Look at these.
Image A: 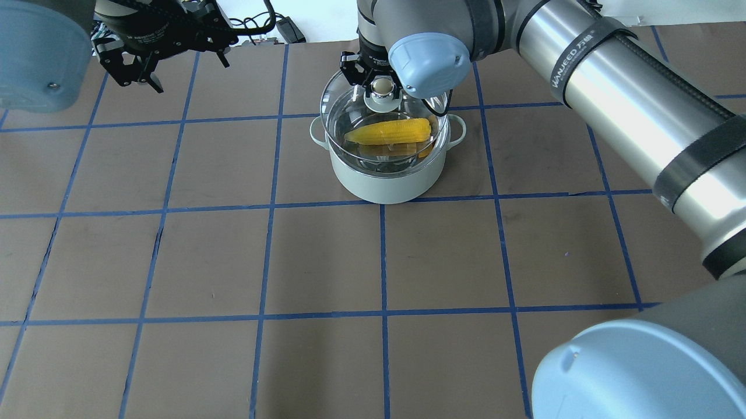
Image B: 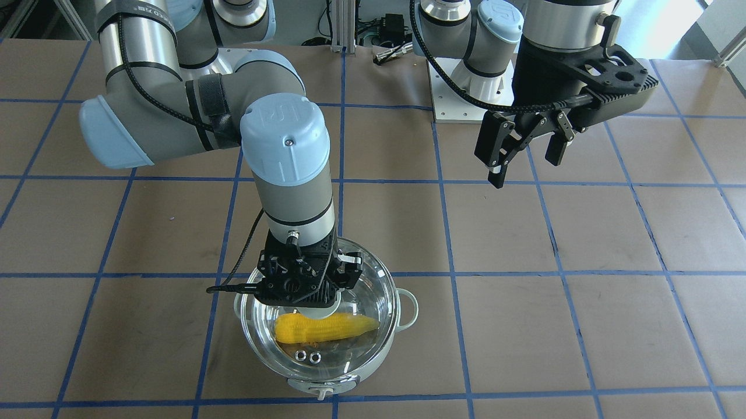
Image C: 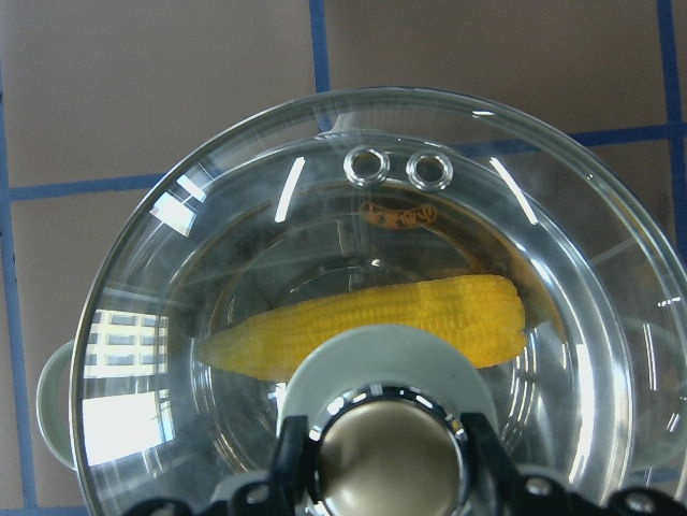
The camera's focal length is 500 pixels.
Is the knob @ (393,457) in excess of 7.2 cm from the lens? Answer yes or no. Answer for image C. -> Yes.
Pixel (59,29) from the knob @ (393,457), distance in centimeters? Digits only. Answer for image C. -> 39.2
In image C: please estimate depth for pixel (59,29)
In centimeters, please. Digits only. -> 36.5
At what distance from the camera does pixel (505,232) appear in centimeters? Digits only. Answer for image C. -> 23.0
